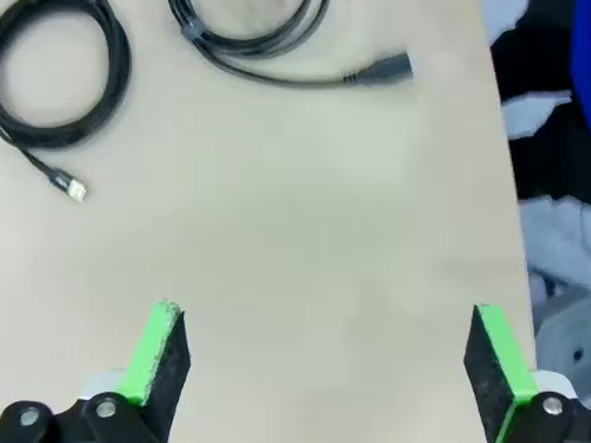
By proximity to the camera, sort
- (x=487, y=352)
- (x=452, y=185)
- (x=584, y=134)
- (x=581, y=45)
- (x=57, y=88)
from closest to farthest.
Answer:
1. (x=487, y=352)
2. (x=57, y=88)
3. (x=452, y=185)
4. (x=581, y=45)
5. (x=584, y=134)

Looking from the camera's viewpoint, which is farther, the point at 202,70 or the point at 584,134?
the point at 584,134

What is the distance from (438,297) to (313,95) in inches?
8.45

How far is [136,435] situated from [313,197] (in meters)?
0.346

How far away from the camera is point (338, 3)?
0.427 metres

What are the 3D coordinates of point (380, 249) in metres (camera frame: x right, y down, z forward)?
(0.074, 0.025, 0.441)

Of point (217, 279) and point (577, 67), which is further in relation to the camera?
point (577, 67)

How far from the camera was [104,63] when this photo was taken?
0.397 meters

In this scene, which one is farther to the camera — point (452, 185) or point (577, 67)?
point (577, 67)

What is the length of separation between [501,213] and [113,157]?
0.355 meters

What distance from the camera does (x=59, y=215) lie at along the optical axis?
0.397m

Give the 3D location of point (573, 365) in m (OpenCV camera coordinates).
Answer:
(0.624, 0.335, 1.001)

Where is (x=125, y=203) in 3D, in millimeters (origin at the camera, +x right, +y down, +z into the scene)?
(-140, -14, 406)

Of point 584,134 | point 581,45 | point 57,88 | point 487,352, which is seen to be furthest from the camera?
point 584,134

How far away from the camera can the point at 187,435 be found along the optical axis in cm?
42.0

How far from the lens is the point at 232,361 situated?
0.424 m

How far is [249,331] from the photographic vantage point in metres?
0.425

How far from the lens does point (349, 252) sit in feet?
1.432

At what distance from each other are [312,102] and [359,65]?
0.055 meters

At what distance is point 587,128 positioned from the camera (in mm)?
597

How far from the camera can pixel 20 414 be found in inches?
3.70

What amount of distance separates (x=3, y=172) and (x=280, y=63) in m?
0.259

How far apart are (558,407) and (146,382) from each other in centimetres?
9.3
